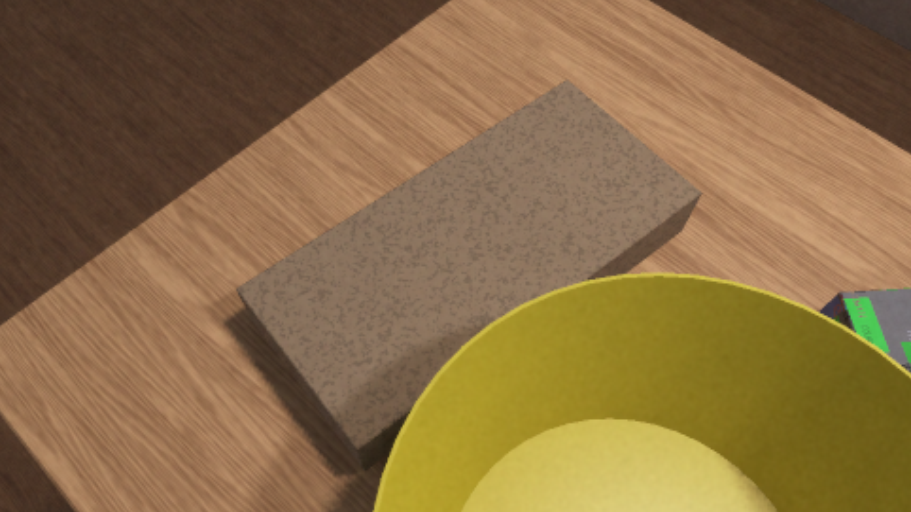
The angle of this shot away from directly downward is 31°.
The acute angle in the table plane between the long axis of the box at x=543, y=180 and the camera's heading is 49°.
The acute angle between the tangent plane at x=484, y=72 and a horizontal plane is 0°.
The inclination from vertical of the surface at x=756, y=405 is 13°.
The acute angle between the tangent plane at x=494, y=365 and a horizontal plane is 78°.
